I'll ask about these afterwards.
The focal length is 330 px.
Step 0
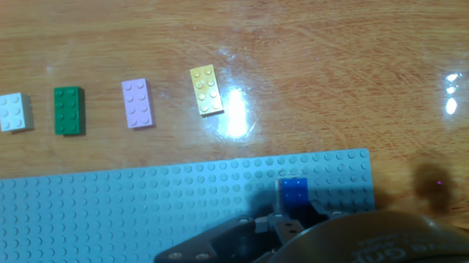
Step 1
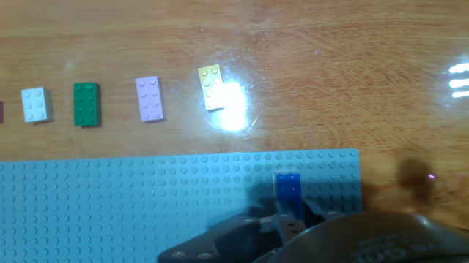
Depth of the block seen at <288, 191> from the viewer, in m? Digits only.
0.237
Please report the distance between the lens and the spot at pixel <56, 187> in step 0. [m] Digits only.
0.224
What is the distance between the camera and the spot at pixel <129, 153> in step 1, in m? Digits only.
0.252
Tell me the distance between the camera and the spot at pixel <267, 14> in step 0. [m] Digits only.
0.235
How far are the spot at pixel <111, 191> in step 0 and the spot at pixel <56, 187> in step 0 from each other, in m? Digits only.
0.037
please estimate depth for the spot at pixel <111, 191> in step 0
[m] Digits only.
0.223
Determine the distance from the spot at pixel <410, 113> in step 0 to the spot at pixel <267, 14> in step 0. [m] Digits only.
0.121
